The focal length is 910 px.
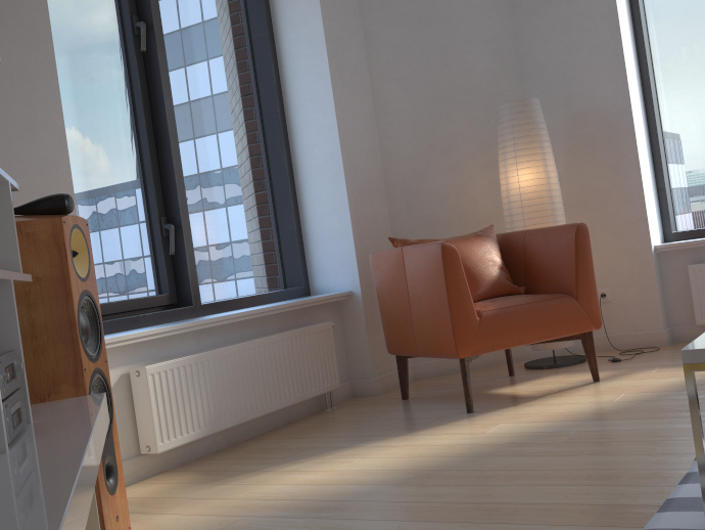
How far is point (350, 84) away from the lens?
17.3 feet

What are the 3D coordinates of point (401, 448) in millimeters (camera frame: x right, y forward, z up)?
(193, 3604, -728)

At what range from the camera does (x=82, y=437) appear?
5.78 ft

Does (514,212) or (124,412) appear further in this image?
(514,212)

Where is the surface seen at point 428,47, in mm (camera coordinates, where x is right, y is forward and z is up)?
(470, 5560, 1339)

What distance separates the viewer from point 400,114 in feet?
18.1

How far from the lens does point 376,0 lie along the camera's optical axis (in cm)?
549

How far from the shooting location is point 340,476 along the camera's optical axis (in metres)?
3.29

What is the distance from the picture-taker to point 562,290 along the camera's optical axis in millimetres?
4487

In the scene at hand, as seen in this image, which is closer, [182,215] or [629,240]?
[182,215]

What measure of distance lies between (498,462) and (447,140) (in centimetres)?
283

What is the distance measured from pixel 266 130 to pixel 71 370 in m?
2.89

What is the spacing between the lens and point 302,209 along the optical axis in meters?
5.25

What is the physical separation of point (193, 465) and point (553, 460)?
5.25ft

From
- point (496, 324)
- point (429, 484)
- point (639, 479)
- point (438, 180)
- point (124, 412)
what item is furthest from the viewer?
point (438, 180)

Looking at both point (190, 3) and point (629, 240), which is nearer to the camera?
point (190, 3)

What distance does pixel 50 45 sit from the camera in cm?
341

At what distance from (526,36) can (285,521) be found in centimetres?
384

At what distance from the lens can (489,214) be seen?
5618mm

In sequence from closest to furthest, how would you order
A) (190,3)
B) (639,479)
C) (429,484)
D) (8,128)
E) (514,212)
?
1. (639,479)
2. (429,484)
3. (8,128)
4. (190,3)
5. (514,212)

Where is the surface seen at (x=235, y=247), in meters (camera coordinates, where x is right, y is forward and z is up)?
(-0.63, 4.94, 0.10)

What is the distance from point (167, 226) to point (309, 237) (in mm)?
1076

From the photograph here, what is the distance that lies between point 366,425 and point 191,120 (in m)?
1.83
